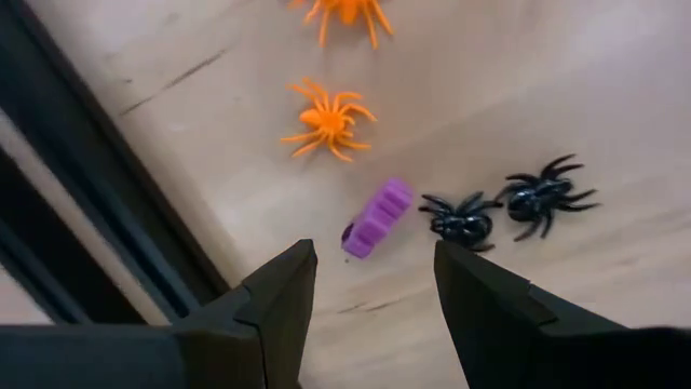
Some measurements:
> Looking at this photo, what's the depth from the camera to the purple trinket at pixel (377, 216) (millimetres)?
about 127 millimetres
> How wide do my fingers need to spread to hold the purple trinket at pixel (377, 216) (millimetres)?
about 13 millimetres
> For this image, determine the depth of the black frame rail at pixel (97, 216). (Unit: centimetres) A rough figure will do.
about 13 centimetres
